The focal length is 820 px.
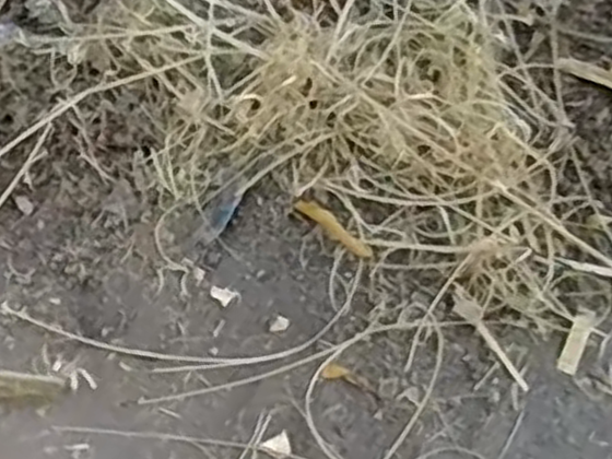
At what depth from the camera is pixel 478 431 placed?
2.527 ft

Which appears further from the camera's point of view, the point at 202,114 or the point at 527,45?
the point at 527,45

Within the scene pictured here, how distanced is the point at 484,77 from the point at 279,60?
21.1cm

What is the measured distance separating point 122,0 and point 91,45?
57 millimetres

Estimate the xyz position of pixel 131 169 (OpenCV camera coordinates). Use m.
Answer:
(-0.173, -0.059, 0.812)

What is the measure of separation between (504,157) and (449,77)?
0.341ft

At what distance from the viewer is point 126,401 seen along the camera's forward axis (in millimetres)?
764

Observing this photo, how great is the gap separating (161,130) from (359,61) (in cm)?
21.1

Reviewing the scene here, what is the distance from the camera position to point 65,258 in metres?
0.80

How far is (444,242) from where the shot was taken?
0.81m

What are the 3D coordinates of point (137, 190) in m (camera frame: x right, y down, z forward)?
(-0.166, -0.038, 0.803)

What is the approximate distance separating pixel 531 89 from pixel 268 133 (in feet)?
0.94

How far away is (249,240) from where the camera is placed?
0.81m

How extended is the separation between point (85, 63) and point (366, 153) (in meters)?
0.29

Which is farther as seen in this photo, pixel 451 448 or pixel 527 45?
pixel 527 45

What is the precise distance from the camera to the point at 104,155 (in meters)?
0.81

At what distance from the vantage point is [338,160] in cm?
81.1

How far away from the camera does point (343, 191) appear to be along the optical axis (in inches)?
32.04

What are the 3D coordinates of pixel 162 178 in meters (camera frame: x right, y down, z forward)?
(-0.140, -0.050, 0.799)

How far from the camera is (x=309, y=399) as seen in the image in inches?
30.56
